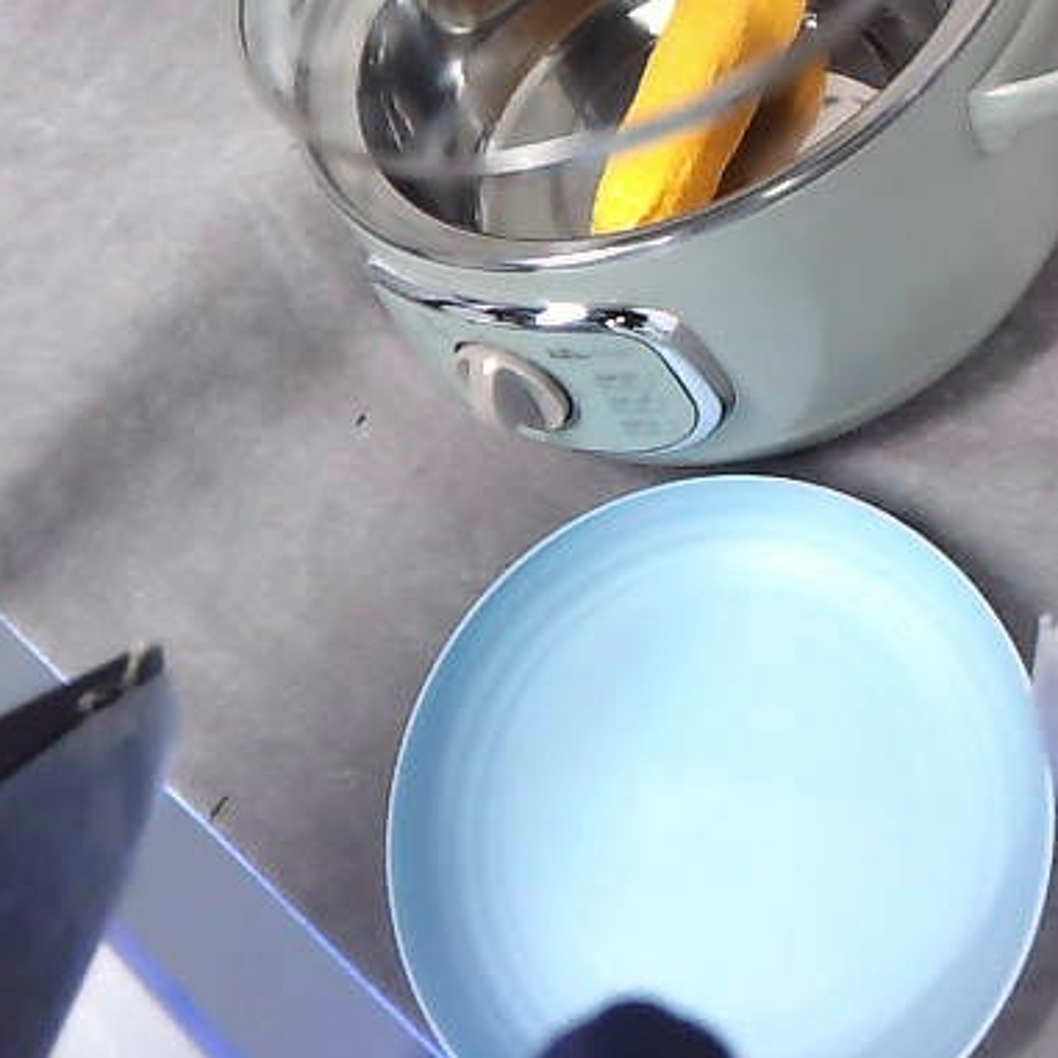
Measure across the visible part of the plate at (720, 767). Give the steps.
True size ≈ 16.5 cm
Opposite edges: (720, 479), (720, 1037)
Size in the image = 1037 − 479 = 558 px
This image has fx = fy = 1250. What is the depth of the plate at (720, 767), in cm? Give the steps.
Distance = focal length × true size ÷ size in the image = 1250 × 16.5 ÷ 558 = 37.0 cm
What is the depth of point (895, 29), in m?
0.445
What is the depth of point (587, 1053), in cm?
35.5
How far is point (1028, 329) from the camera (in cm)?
42.0
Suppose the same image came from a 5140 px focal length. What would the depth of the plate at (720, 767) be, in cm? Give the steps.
Distance = focal length × true size ÷ size in the image = 5140 × 16.5 ÷ 558 = 152.0 cm
